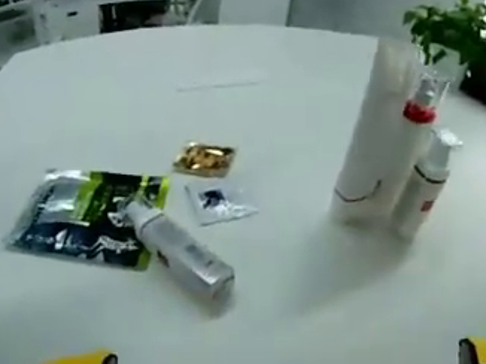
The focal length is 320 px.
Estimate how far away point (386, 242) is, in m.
0.310
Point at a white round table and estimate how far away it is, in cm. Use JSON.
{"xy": [289, 336], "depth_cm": 22.0}
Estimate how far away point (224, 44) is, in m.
0.792
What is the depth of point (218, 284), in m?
0.218
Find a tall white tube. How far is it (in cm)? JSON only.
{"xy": [371, 140], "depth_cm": 25.7}
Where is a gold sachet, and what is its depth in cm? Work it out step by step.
Location: (203, 158)
Edges: (178, 156), (232, 163)
Size in the image = √((232 − 178)² + (163 − 156)²) = 54 px
Physical size ≈ 6.5 cm
Distance from the camera = focal length × physical size ÷ size in the image = 320 × 6.5 ÷ 54 = 38.5 cm
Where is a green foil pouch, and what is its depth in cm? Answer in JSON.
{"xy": [81, 217], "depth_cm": 26.4}
